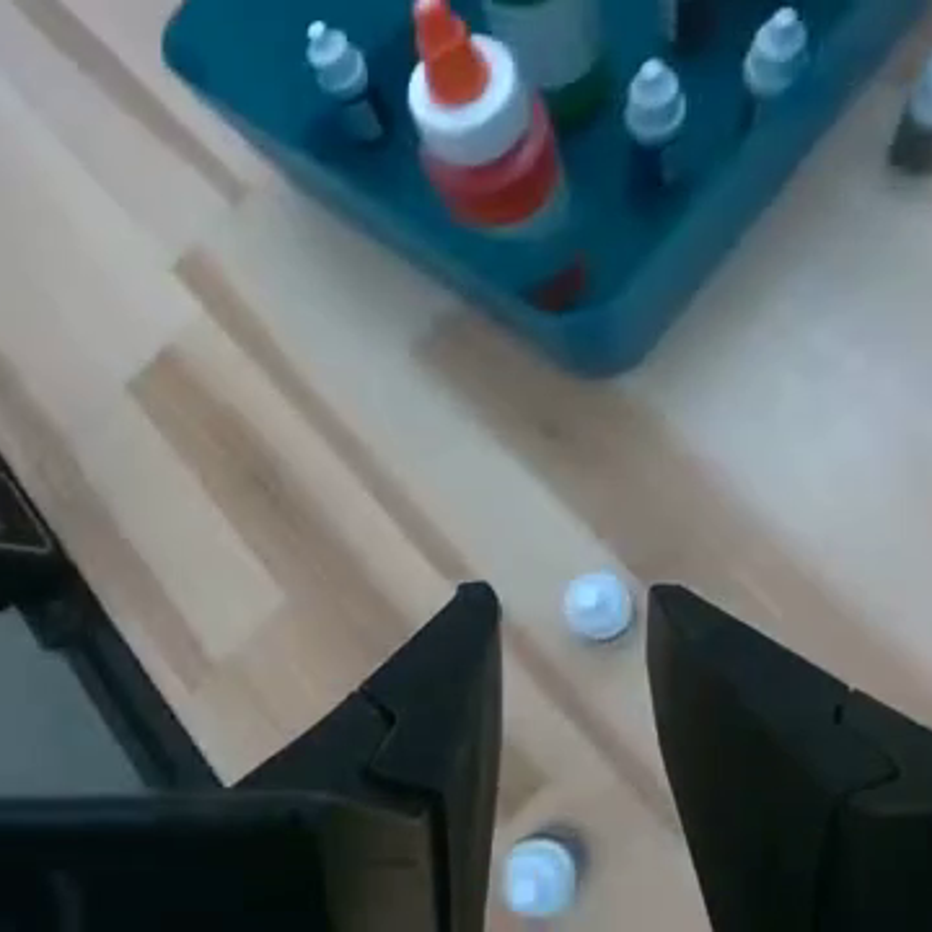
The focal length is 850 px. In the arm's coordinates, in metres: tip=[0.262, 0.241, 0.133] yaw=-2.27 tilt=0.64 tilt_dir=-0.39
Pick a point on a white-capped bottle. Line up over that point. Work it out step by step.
White-capped bottle: at (599, 609)
Going straight down, the gripper lands at: (641, 653)
Gap right in the picture ≈ -0.007 m
Gap up in the picture ≈ 0.010 m
Picture right, in the arm's axes = (cos(yaw), sin(yaw)) = (cos(-2.27), sin(-2.27)) = (-0.644, -0.765)
Picture up, in the arm's axes = (-sin(yaw), cos(yaw)) = (0.765, -0.644)
Move = gap right × picture right + gap up × picture up = -0.007 × (-0.644, -0.765) + 0.010 × (0.765, -0.644) = (0.012, -0.001) m
New position = tip + move = (0.262, 0.241) + (0.012, -0.001) = (0.274, 0.240) m
Length of the move = √(0.012² + (-0.001)²) = 0.012 m
Lined up before the move (within 0.02 m)? 0.012 < 0.02, so yes
